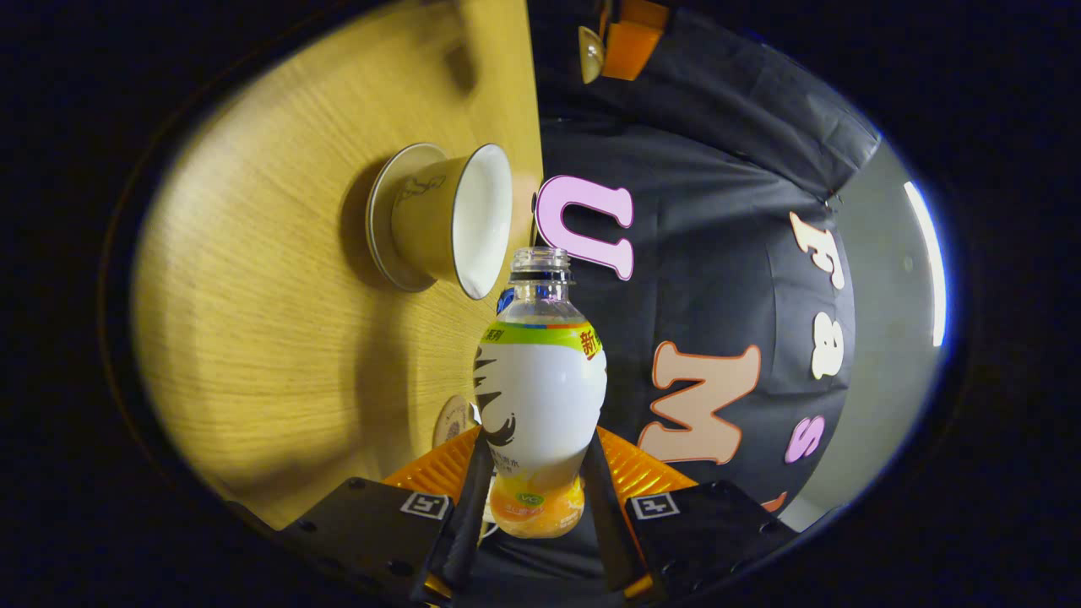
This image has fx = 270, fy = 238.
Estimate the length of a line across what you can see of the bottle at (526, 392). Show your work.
Real span ≈ 5.2 cm
Edge pixels: (475, 392), (605, 392)
Apparent span = 605 − 475 = 130 px
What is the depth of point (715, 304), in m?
0.61
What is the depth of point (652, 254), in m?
0.66
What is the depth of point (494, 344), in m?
0.10
